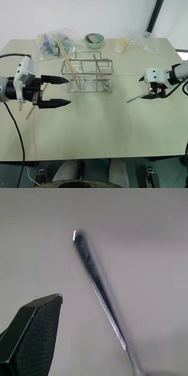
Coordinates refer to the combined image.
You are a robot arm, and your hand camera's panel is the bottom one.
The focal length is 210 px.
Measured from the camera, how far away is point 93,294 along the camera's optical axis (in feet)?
0.532

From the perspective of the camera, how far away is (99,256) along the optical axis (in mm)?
167

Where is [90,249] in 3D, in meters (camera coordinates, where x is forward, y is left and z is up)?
(0.166, 0.002, 0.025)

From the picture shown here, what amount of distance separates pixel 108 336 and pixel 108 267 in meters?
0.054

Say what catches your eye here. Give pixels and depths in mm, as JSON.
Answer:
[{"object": "metal spoon", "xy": [120, 336], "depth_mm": 163}]

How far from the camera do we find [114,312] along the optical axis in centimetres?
16.5

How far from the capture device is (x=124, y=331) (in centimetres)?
16.5

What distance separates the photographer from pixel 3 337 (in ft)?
0.210

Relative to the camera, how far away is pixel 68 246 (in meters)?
0.162

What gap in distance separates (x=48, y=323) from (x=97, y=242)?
99 mm

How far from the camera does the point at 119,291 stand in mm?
168

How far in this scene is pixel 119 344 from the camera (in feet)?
0.532

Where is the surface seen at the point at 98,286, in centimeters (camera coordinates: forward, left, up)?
(16.4, -0.3, -0.4)

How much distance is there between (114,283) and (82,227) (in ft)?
0.166

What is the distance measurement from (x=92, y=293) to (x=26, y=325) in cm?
9.7
